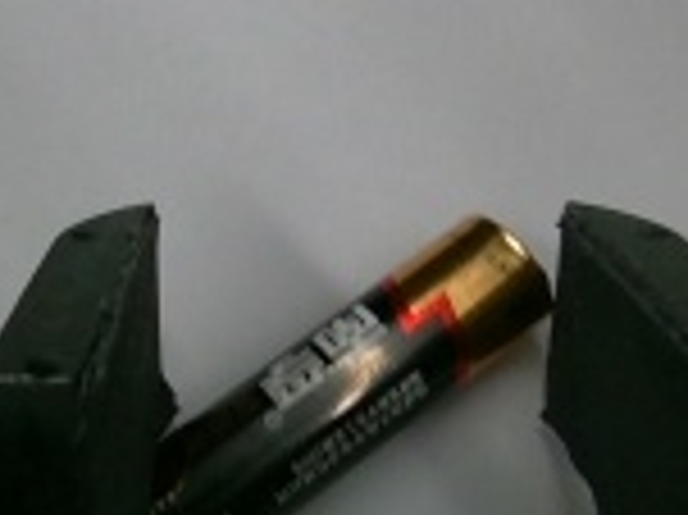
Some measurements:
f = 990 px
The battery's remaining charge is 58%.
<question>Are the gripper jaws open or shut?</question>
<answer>The gripper jaws are open.</answer>
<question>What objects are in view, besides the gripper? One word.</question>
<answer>Battery</answer>
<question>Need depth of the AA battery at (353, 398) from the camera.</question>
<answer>0.102 meters</answer>
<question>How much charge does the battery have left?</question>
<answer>The battery has 58% of its charge left.</answer>
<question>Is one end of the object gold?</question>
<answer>Yes, it's gold.</answer>
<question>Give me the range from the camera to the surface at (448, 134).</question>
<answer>0.127 meters</answer>
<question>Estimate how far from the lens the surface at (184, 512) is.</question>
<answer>0.097 meters</answer>
